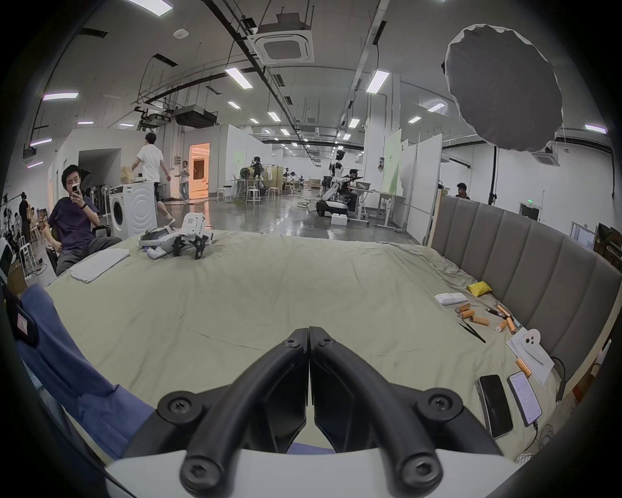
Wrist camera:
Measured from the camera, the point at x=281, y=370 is 6.4 cm away.
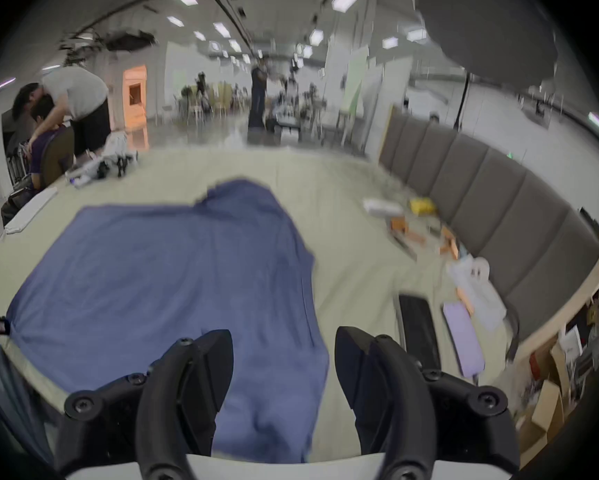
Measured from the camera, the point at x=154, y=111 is 424.1 cm away.
